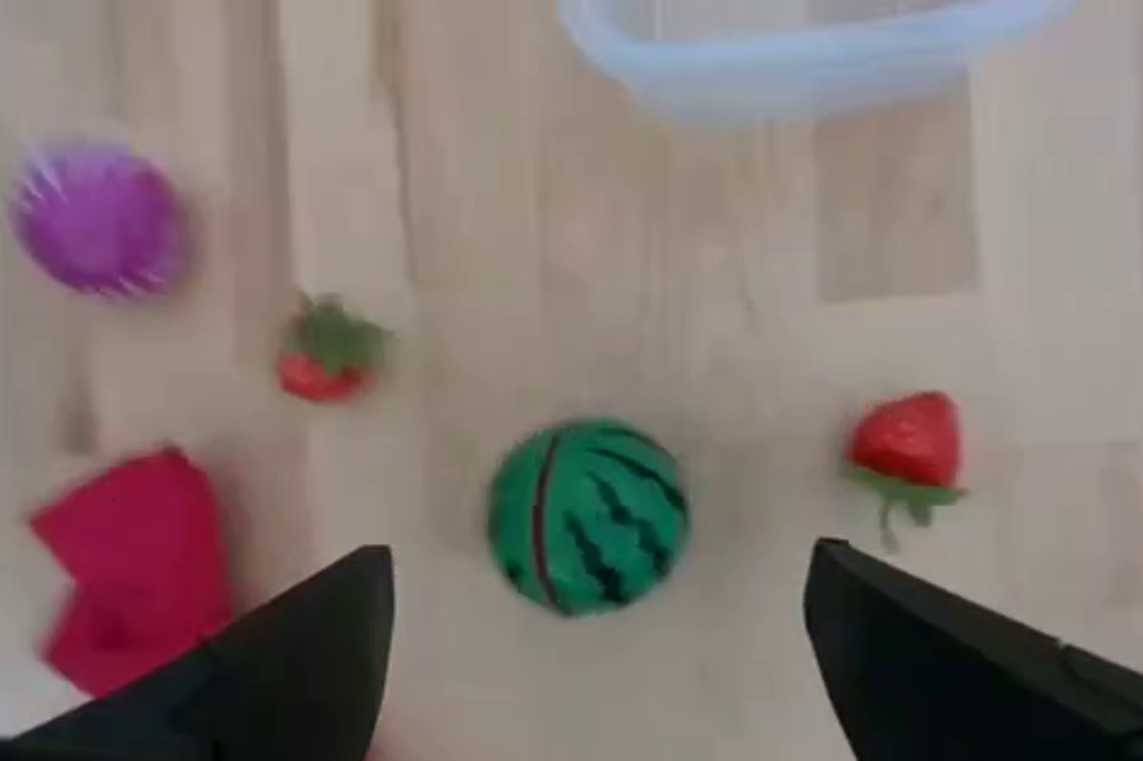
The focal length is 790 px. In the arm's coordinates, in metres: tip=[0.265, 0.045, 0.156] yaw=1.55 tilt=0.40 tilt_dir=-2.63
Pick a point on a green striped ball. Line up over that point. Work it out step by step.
Green striped ball: at (587, 516)
Going straight down, the gripper lands at: (643, 500)
Error right in the image ≈ -0.015 m
Error up in the image ≈ -0.004 m
Image right, in the arm's axes = (cos(yaw), sin(yaw)) = (cos(1.55), sin(1.55)) = (0.021, 1.000)
Image up, in the arm's axes = (-sin(yaw), cos(yaw)) = (-1.000, 0.021)
Move = error right × image right + error up × image up = -0.015 × (0.021, 1.000) + (-0.004) × (-1.000, 0.021) = (0.004, -0.015) m
Goal = tip + move = (0.265, 0.045) + (0.004, -0.015) = (0.269, 0.030) m
Distance to move = √(0.004² + (-0.015)²) = 0.016 m
Lined up to begin with (within 0.02 m)? 0.016 < 0.02, so yes
